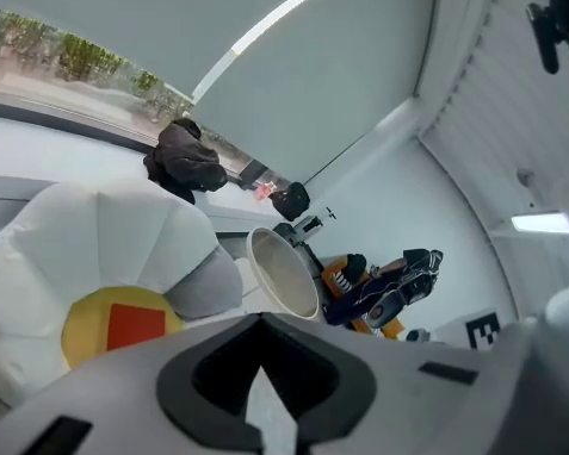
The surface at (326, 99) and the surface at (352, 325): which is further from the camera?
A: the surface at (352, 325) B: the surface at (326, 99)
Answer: A
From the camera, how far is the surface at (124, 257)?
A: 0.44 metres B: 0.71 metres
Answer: A
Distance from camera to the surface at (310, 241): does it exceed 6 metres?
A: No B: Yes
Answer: A
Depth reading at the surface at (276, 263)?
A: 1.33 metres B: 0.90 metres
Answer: A
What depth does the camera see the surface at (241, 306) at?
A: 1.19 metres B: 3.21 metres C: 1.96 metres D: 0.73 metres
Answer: D
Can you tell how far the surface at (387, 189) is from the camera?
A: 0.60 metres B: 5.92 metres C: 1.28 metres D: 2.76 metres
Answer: D
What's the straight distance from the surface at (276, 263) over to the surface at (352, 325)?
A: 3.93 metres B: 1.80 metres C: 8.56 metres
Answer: B
